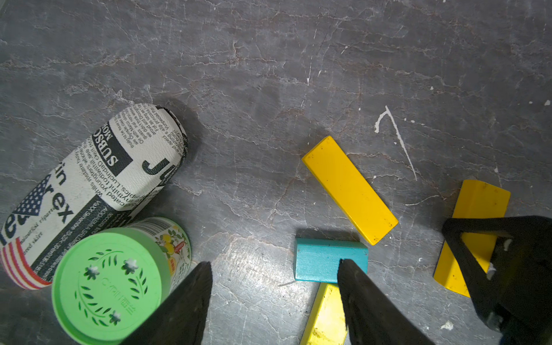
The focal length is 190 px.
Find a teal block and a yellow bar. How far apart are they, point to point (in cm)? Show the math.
Teal block: pixel (319, 254), depth ≈ 16.2 cm
Yellow bar: pixel (326, 161), depth ≈ 16.5 cm
Gap in the image plane ≈ 7.4 cm
Depth gap = 16.5 - 16.2 = 0.3 cm
Straight-line distance = sqrt(gap in the image plane^2 + depth gap^2) = sqrt(7.4^2 + 0.3^2) = 7.4 cm
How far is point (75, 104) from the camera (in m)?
0.174
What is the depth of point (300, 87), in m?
0.179
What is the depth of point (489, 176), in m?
0.181
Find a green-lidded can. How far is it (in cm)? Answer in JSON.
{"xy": [119, 272], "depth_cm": 12.3}
